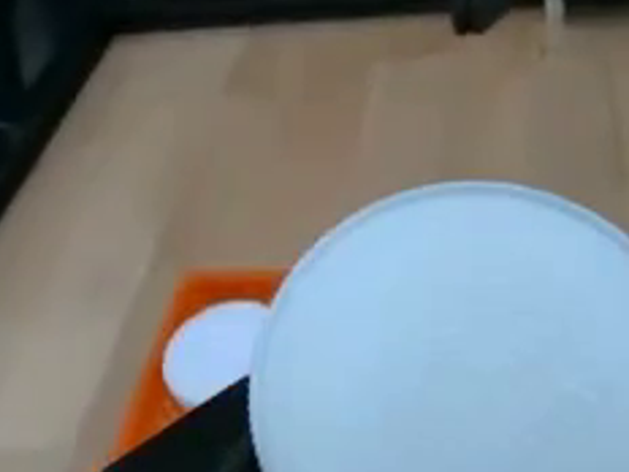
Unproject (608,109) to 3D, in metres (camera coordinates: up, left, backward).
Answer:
(0.069, -0.161, -0.468)

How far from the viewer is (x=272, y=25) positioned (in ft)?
2.00

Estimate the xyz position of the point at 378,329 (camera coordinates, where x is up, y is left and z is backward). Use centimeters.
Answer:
(-1.0, -0.7, -9.4)

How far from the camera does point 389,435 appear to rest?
9.0cm

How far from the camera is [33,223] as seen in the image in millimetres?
495

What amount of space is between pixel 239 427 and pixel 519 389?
0.03m

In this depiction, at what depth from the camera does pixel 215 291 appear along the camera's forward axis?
1.166 ft

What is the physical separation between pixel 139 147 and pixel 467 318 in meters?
0.46

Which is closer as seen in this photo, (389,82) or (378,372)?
(378,372)

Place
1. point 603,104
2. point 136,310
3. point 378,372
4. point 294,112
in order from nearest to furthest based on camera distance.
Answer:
point 378,372 < point 136,310 < point 603,104 < point 294,112

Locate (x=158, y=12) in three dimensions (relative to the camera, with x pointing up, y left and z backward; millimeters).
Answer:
(155, 106, -623)

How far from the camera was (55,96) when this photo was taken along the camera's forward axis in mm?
559

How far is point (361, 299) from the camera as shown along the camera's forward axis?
9.6 centimetres

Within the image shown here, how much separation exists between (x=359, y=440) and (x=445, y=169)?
14.93 inches

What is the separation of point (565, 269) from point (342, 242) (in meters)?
0.03

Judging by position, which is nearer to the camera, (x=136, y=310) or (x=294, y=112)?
(x=136, y=310)

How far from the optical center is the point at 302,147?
499 mm

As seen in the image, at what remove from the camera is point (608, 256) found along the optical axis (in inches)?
3.74

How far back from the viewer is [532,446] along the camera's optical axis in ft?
0.28

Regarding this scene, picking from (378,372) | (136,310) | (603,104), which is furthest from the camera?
(603,104)

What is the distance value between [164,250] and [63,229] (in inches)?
2.62
